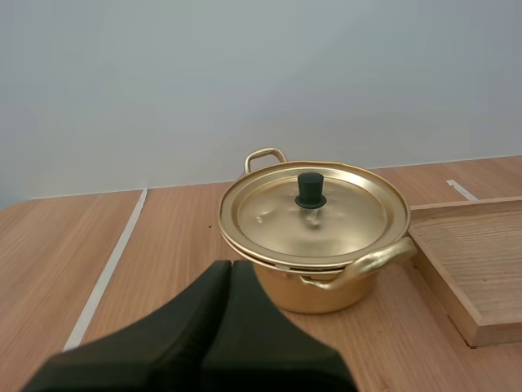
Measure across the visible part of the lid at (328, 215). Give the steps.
Actual size: about 16.4 cm
Edge pixels: (219, 212), (409, 218)
Size in pixels = sqrt((409 - 219)^2 + (218 - 212)^2) = 190 px
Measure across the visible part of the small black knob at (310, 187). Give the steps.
Actual size: about 3.1 cm
Edge pixels: (310, 172), (310, 208)
Size in pixels = 208 - 172 = 36 px
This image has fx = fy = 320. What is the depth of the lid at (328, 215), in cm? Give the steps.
Distance from the camera = focal length * actual size / size in pixels = 320 * 16.4 / 190 = 27.6 cm
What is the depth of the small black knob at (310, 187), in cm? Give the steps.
Distance from the camera = focal length * actual size / size in pixels = 320 * 3.1 / 36 = 27.6 cm
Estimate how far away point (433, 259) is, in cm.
28.7
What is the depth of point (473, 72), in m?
0.440
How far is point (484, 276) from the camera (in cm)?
28.6
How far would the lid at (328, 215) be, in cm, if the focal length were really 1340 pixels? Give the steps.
Distance from the camera = focal length * actual size / size in pixels = 1340 * 16.4 / 190 = 115.7 cm
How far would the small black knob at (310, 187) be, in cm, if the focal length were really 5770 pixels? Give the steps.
Distance from the camera = focal length * actual size / size in pixels = 5770 * 3.1 / 36 = 496.9 cm
